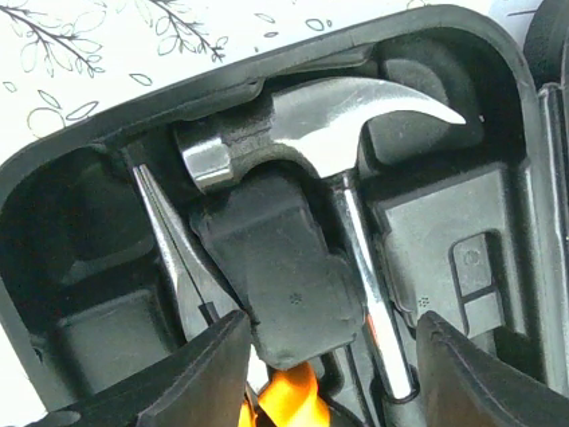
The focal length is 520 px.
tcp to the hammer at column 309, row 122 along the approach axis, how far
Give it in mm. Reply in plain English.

Depth-wise, along the approach, the hammer at column 309, row 122 lies in front of the fingers by 28 millimetres.

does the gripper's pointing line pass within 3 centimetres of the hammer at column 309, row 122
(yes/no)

No.

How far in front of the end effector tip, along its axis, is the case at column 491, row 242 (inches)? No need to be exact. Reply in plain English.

Along the gripper's pointing direction, the case at column 491, row 242 lies ahead of the fingertips by 1 inch.

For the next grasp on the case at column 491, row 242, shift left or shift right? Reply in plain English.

To bring the tool in line with the case at column 491, row 242, nudge it right.

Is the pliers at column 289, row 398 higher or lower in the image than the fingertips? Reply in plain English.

The pliers at column 289, row 398 is lower in the image.

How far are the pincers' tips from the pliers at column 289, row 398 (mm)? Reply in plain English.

The pliers at column 289, row 398 is located 29 millimetres from the end effector's fingertips.

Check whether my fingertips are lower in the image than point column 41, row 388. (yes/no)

No.

